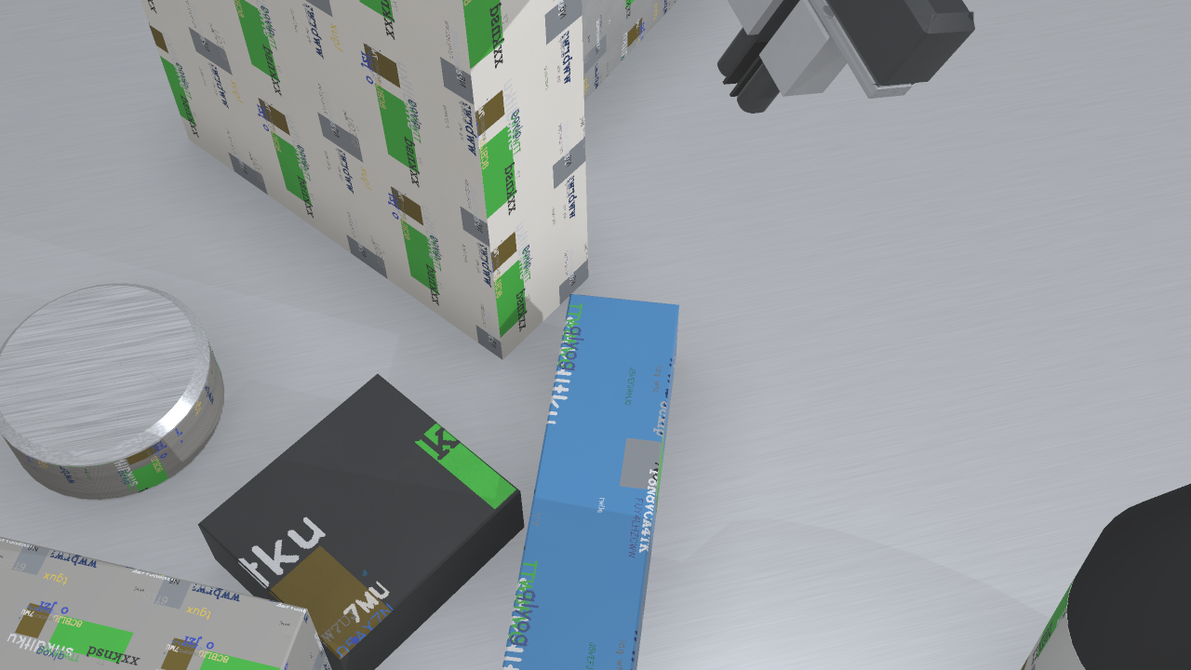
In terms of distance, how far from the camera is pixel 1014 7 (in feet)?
2.377

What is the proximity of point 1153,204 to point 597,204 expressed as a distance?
247 millimetres

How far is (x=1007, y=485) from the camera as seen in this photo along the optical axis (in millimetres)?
570

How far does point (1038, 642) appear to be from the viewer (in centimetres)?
45.1

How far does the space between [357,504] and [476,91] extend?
159 millimetres

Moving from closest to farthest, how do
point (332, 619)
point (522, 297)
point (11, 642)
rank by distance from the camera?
point (11, 642), point (332, 619), point (522, 297)

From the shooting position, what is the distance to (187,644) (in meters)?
0.462

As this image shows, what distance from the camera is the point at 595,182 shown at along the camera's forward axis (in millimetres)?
662

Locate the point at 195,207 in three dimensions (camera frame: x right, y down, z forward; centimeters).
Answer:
(-17.9, -5.7, 65.6)

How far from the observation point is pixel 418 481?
54.0 cm

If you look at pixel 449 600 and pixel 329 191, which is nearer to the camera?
pixel 449 600

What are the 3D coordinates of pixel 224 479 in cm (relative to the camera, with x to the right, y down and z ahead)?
(-14.6, 5.7, 57.6)

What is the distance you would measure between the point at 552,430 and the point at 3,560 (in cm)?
19.3

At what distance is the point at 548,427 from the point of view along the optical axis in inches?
21.39

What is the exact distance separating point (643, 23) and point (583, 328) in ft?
0.667

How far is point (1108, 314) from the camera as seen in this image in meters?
0.617

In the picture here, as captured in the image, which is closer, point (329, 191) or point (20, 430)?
point (20, 430)

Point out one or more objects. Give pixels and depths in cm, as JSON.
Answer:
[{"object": "can", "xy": [109, 391], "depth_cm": 55.8}]
